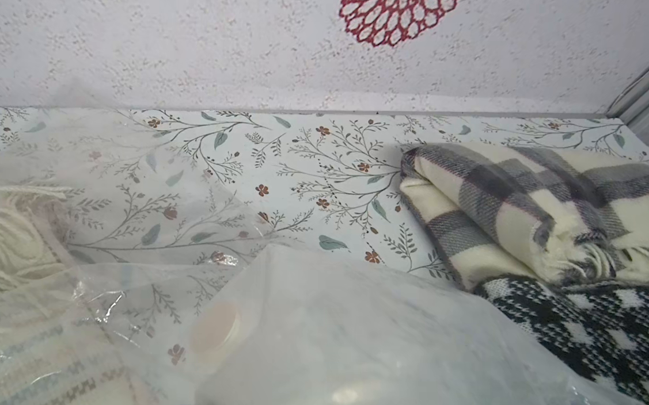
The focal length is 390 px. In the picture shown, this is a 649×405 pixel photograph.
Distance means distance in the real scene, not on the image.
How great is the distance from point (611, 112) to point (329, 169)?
1.788 ft

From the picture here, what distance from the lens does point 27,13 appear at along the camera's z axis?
14.76 inches

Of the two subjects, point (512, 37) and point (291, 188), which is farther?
point (512, 37)

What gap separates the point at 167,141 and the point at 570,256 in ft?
1.443

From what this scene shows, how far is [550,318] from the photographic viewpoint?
15.73 inches

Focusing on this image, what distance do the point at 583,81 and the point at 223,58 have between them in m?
0.568

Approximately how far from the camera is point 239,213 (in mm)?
417

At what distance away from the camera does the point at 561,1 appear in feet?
2.040

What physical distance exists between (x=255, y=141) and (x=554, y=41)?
0.454 m

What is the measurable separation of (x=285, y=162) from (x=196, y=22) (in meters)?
0.199

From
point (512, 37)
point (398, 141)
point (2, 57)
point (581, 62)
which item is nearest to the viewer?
point (2, 57)

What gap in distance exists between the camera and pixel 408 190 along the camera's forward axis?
50.0cm

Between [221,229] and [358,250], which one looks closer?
[221,229]

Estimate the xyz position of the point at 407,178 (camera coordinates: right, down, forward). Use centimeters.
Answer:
(8.8, -2.6, 50.3)

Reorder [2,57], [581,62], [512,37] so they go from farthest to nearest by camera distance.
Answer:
1. [581,62]
2. [512,37]
3. [2,57]

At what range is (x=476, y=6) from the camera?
0.584 metres

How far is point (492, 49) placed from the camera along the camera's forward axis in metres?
0.643

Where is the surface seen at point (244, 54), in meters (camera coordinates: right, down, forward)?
(-0.110, -0.186, 0.512)

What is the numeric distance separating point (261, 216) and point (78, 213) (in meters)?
0.199

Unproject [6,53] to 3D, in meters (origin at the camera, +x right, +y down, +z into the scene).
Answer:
(-0.390, -0.176, 0.393)

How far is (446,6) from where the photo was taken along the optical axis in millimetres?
569

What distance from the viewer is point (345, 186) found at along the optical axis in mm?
493

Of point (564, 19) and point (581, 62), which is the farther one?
point (581, 62)
